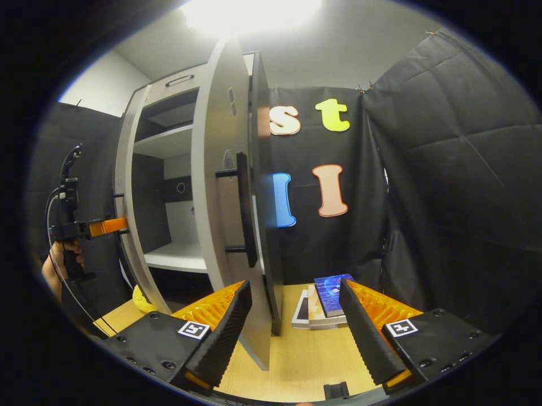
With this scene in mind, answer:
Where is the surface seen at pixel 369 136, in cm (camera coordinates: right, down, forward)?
(27.4, -22.0, 43.0)

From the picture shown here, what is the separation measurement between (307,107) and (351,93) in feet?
0.547

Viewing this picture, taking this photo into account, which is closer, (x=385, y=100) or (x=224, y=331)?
(x=224, y=331)

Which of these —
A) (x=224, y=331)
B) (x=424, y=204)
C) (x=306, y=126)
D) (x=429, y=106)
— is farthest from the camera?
(x=306, y=126)

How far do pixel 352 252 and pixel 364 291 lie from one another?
16.59 inches

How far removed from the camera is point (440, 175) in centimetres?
21.5

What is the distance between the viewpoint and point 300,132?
463mm

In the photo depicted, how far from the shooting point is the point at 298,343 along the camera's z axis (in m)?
0.220

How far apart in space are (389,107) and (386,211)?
0.314 meters

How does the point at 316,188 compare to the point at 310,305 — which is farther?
the point at 316,188

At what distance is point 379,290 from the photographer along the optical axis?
1.332ft

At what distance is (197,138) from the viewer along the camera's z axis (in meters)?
0.082

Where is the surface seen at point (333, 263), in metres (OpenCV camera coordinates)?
(0.177, 0.198, 0.475)

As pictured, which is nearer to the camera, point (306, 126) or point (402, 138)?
point (402, 138)

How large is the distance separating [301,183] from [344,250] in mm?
249

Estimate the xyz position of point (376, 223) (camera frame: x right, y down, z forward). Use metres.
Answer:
(0.287, 0.062, 0.431)

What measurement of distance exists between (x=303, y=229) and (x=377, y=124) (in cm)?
39.2

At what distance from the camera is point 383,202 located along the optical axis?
0.417 meters

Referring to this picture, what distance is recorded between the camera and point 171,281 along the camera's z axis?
0.975 ft

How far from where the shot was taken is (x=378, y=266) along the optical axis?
1.388 feet

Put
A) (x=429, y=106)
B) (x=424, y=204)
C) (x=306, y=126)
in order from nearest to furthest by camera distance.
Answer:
(x=429, y=106) → (x=424, y=204) → (x=306, y=126)

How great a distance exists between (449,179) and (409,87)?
233mm

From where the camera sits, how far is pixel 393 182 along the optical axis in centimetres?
37.4
